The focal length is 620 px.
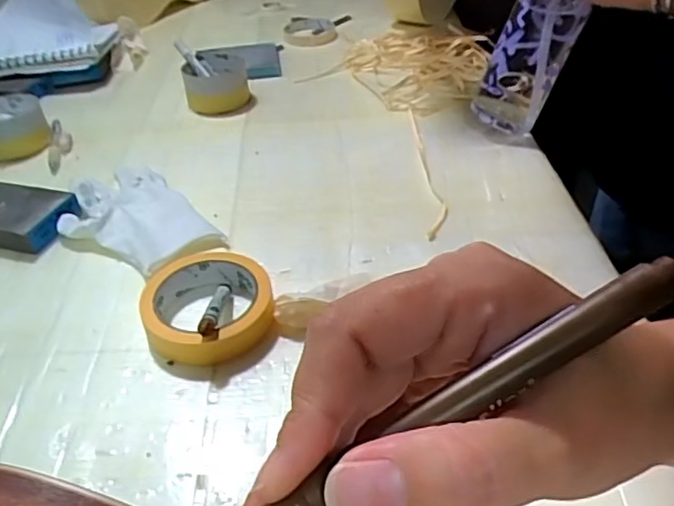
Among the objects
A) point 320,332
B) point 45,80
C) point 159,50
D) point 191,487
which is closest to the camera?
point 320,332

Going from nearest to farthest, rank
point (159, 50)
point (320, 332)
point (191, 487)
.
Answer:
point (320, 332)
point (191, 487)
point (159, 50)

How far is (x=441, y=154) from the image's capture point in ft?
2.16

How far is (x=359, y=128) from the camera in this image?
0.74 m

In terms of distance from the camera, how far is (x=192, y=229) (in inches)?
22.20

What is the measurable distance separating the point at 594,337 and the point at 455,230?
424 mm

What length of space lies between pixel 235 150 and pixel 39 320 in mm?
273

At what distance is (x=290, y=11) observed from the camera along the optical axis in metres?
1.07

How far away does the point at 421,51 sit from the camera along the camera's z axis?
2.820 feet

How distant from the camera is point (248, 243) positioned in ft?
1.83

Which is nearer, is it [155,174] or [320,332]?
[320,332]

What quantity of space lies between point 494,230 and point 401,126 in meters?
0.21

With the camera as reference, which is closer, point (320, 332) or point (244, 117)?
point (320, 332)

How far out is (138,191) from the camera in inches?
24.52

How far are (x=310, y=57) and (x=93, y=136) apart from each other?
14.37 inches

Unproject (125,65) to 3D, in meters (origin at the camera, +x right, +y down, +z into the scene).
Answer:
(-0.314, -0.278, 0.916)

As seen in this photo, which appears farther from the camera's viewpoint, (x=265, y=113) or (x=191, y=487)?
(x=265, y=113)

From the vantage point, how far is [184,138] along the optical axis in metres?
0.72

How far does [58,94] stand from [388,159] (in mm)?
497

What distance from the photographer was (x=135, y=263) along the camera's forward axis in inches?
21.17

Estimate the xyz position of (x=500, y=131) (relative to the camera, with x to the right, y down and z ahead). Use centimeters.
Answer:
(18.5, -13.8, 69.8)

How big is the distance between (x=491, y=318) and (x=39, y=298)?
19.06 inches

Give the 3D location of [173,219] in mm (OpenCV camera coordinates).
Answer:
(-154, -32, 582)
